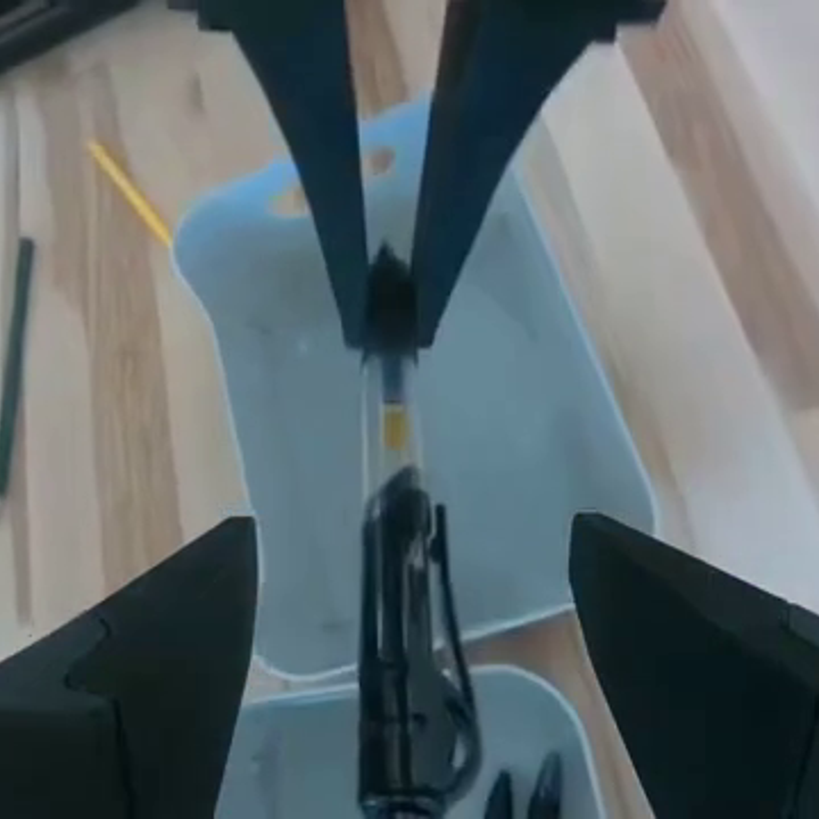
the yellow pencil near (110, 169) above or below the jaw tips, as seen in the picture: above
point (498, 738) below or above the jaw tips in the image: below
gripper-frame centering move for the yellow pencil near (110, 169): left 15 cm, up 4 cm
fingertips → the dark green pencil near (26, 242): 42 cm
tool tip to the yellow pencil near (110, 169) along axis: 37 cm
